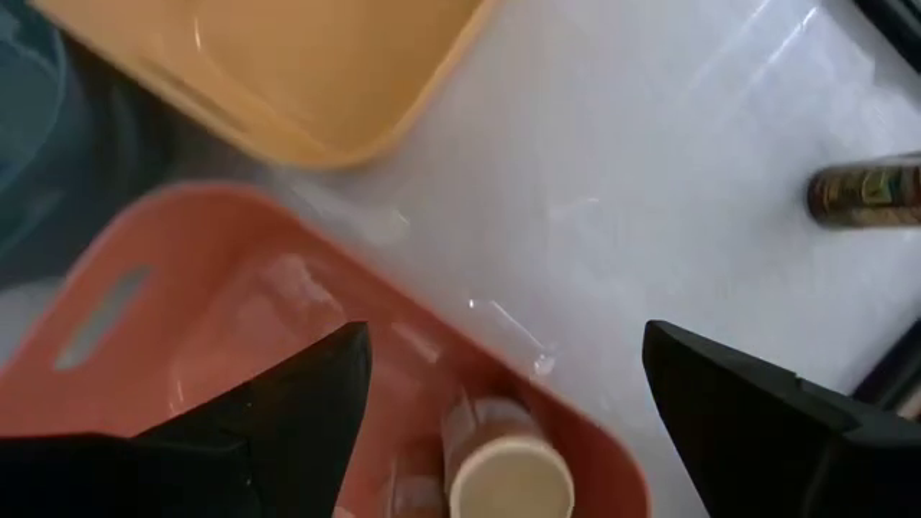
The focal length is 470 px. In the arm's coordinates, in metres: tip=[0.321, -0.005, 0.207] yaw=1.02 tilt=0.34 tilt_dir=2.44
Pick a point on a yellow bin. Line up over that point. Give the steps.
Yellow bin: pixel (308, 76)
Spot straight below the gripper: (464, 279)
Gap right in the picture ≈ -0.106 m
Gap up in the picture ≈ 0.136 m
Picture right, in the arm's axes = (cos(yaw), sin(yaw)) = (cos(1.02), sin(1.02)) = (0.523, 0.852)
Picture up, in the arm's axes = (-sin(yaw), cos(yaw)) = (-0.852, 0.523)
Move = gap right · picture right + gap up · picture up = -0.106 · (0.523, 0.852) + 0.136 · (-0.852, 0.523) = (-0.171, -0.019) m
Target = tip + move = (0.321, -0.005) + (-0.171, -0.019) = (0.150, -0.024) m
Distance to move = √((-0.171)² + (-0.019)²) = 0.172 m
Lined up already (within 0.02 m)? 0.172 ≥ 0.02, so no
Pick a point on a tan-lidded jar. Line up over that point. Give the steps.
Tan-lidded jar: pixel (507, 472)
Spot straight below the gripper: (464, 279)
Gap right in the picture ≈ 0.015 m
Gap up in the picture ≈ -0.086 m
Picture right, in the arm's axes = (cos(yaw), sin(yaw)) = (cos(1.02), sin(1.02)) = (0.523, 0.852)
Picture up, in the arm's axes = (-sin(yaw), cos(yaw)) = (-0.852, 0.523)
Move = gap right · picture right + gap up · picture up = 0.015 · (0.523, 0.852) + (-0.086) · (-0.852, 0.523) = (0.081, -0.032) m
Target = tip + move = (0.321, -0.005) + (0.081, -0.032) = (0.402, -0.037) m
Distance to move = √(0.081² + (-0.032)²) = 0.087 m
Lined up already (within 0.02 m)? 0.087 ≥ 0.02, so no
